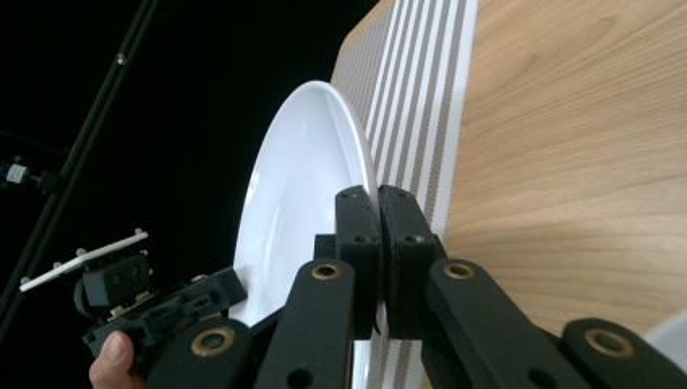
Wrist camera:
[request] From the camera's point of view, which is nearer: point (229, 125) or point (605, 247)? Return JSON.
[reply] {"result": "point (605, 247)"}
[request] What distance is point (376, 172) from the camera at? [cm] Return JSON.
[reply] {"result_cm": 35.2}
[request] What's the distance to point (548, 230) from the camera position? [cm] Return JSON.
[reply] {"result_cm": 18.0}
